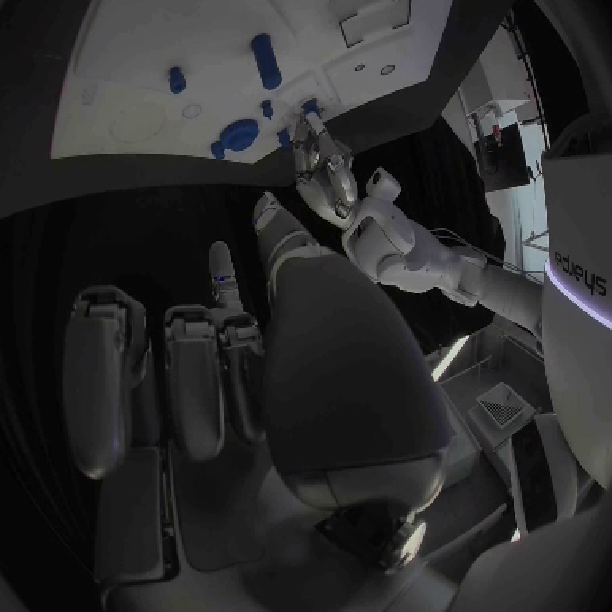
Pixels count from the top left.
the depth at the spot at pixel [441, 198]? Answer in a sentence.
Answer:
In this image, the depth of the spot at pixel [441, 198] is roughly 117.9 centimetres.
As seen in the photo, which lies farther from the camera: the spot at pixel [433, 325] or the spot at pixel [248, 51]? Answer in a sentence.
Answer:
Between the spot at pixel [433, 325] and the spot at pixel [248, 51], the greater distance from the camera belongs to the spot at pixel [433, 325].
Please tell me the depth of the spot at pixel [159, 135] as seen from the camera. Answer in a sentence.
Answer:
The camera is separated from the spot at pixel [159, 135] by 18.8 centimetres.
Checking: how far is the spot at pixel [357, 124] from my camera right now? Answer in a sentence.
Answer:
In camera coordinates, the spot at pixel [357, 124] has a depth of 42.2 centimetres.
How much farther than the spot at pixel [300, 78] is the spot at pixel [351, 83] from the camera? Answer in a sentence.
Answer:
The extra depth of the spot at pixel [351, 83] over the spot at pixel [300, 78] is 3.3 centimetres.
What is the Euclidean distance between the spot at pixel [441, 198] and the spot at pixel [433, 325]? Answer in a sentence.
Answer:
The actual distance between the spot at pixel [441, 198] and the spot at pixel [433, 325] is close to 66.1 centimetres.
